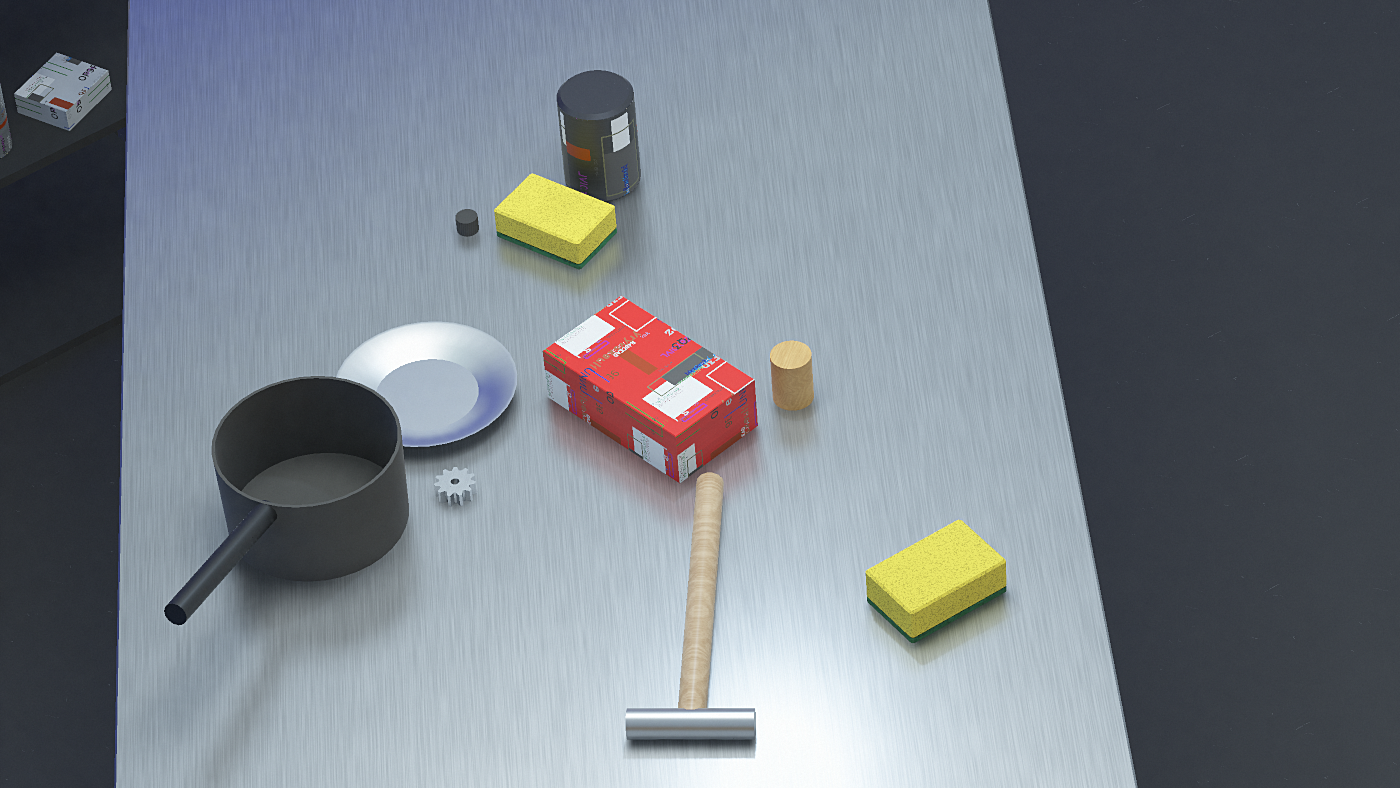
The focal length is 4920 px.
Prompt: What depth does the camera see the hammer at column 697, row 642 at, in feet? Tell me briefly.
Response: I'd say 14.0 ft.

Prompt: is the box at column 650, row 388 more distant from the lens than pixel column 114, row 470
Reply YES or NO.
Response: NO

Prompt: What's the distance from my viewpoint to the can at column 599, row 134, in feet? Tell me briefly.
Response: About 15.4 ft from the camera.

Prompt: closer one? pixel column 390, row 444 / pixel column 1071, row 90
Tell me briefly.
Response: Pixel column 390, row 444 sits closer.

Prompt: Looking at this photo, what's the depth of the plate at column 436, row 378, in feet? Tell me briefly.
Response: It's 15.0 ft away.

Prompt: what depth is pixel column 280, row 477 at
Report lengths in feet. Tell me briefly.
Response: 14.7 ft from the camera.

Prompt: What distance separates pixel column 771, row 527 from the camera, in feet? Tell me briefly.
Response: 14.5 ft.

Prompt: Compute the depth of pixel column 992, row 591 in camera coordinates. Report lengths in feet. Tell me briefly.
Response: 14.2 ft.

